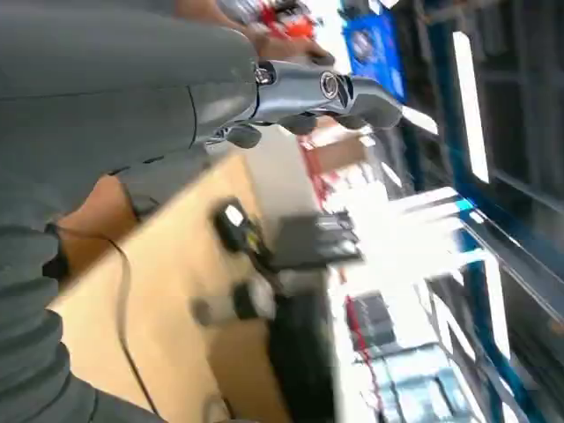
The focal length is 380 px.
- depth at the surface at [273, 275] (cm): 115.8
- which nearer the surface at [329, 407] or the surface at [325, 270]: surface at [329, 407]
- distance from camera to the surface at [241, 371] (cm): 75.7
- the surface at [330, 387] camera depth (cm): 73.7
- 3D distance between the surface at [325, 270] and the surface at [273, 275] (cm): 15.9
